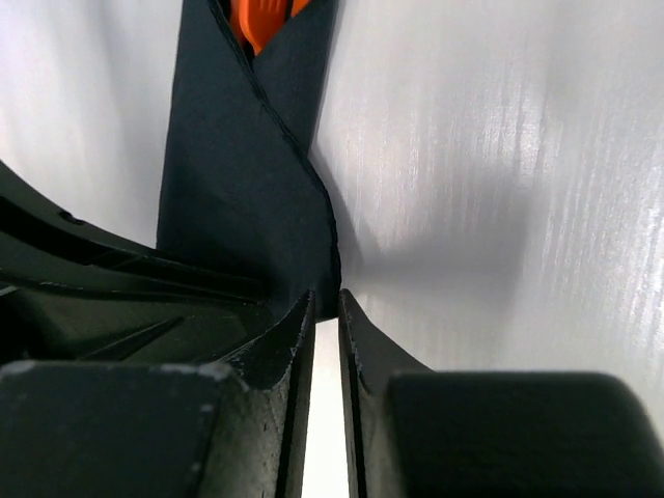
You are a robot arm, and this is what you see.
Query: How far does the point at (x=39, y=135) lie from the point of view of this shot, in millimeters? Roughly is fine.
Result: 244 mm.
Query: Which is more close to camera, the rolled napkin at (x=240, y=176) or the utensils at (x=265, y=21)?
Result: The utensils.
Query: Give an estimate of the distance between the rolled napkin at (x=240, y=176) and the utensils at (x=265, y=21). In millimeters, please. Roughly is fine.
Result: 56 mm.
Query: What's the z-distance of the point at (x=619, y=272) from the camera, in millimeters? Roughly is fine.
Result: 110 mm.
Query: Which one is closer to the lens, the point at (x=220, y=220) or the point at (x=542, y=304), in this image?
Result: The point at (x=542, y=304).
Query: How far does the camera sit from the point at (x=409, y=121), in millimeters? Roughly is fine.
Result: 129 mm.
